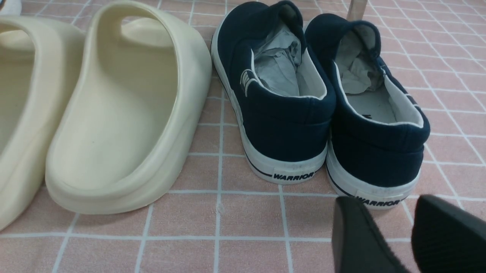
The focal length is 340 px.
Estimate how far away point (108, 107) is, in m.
0.324
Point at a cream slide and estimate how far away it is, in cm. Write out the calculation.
Pixel: (119, 150)
Edge pixels: (72, 96), (193, 134)
Size in the image = sqrt((193 - 72)^2 + (134 - 96)^2) = 127 px
Real size ≈ 10.8 cm
Depth = focal length * real size / size in the image = 340 * 10.8 / 127 = 28.9 cm
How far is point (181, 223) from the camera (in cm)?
26.6
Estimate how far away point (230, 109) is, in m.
0.373
